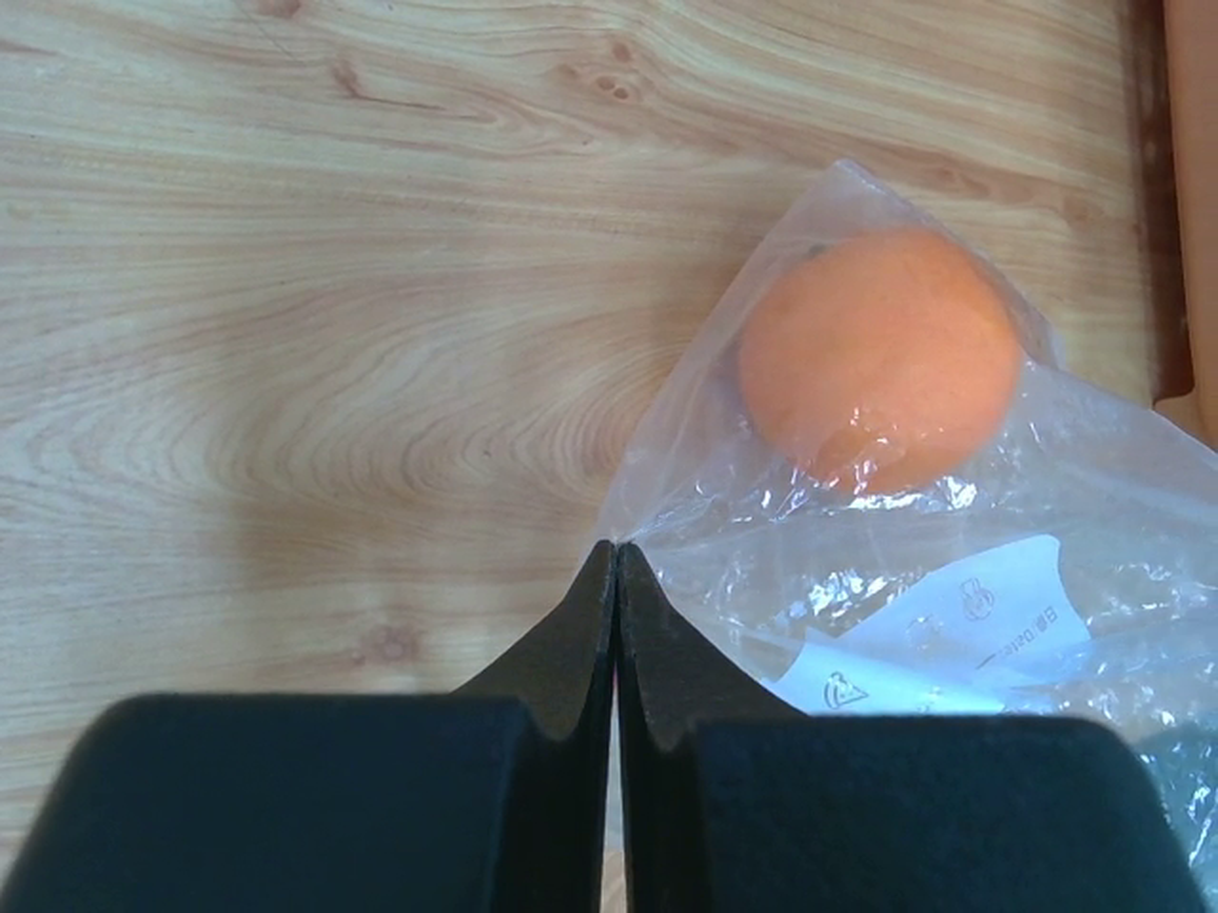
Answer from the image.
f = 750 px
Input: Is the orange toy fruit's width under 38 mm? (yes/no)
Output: no
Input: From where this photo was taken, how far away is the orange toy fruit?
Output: 192 mm
